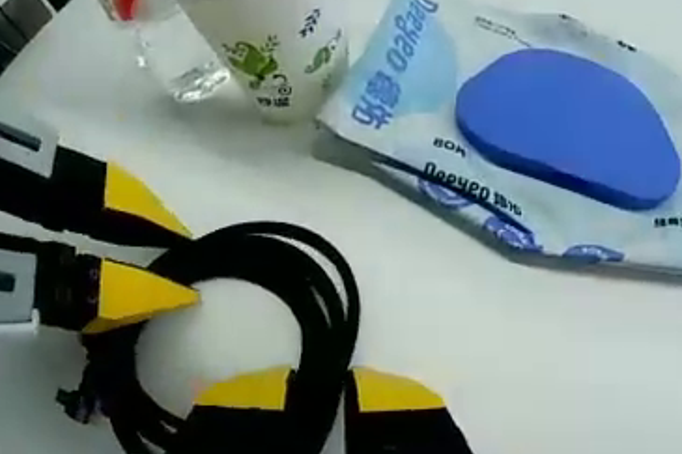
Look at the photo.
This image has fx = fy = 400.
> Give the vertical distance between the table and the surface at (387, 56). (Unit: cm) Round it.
2
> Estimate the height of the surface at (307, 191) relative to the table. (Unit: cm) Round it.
0
